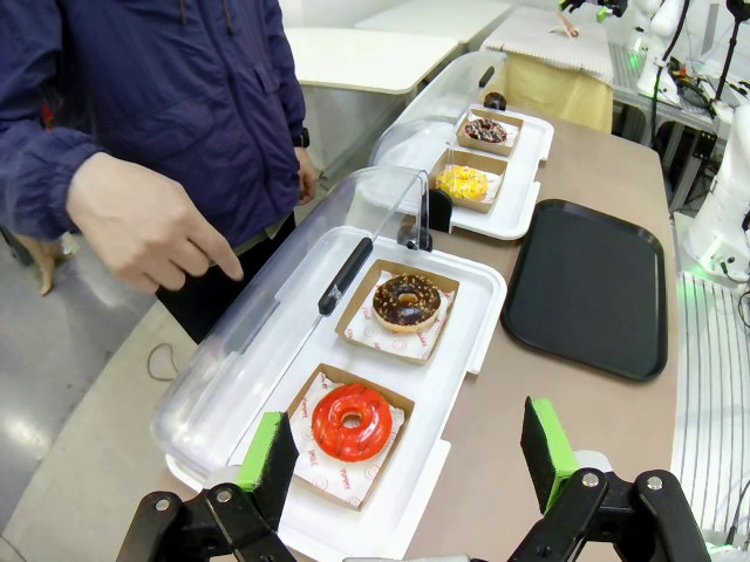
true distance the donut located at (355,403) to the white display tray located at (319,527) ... 6 inches
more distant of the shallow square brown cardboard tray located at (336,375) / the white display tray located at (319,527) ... the shallow square brown cardboard tray
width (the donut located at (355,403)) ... 4 inches
